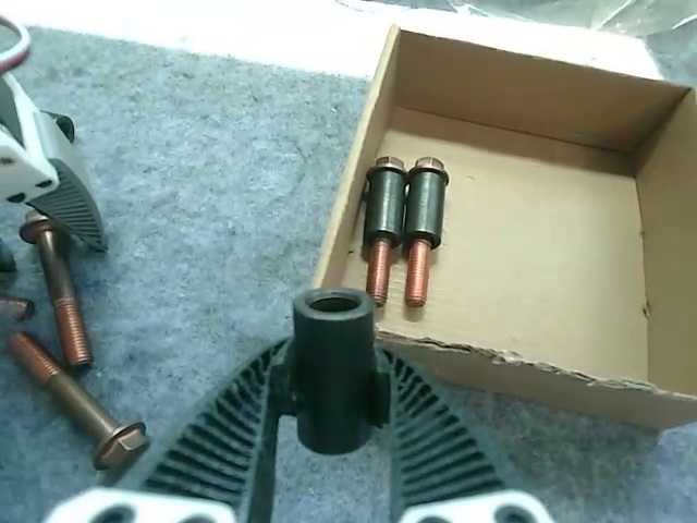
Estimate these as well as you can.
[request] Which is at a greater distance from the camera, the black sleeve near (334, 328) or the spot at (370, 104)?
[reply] The spot at (370, 104) is more distant.
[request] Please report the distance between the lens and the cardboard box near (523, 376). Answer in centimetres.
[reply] The cardboard box near (523, 376) sits about 17.6cm away.
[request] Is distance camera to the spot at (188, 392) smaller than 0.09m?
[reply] Nope.
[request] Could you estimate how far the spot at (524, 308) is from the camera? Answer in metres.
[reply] Around 0.224m.
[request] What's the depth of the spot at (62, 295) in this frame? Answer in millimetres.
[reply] Depth: 204mm.
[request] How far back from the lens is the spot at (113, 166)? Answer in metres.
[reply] Looks like 0.248m.
